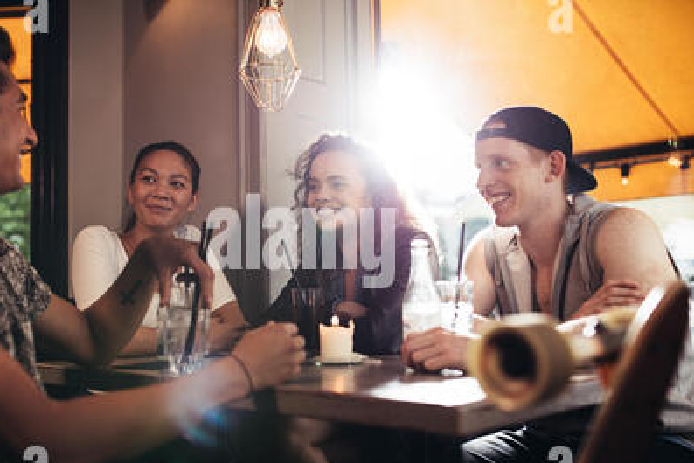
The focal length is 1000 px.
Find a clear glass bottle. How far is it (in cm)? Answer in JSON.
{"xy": [420, 292], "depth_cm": 162.5}
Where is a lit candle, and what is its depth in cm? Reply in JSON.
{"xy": [336, 343], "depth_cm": 165.8}
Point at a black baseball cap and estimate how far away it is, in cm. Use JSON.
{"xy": [541, 138], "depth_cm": 199.5}
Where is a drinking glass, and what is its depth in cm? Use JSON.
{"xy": [308, 315], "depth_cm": 173.7}
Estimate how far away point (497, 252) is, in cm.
206.8
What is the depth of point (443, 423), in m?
1.24
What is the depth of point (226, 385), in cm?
133.1
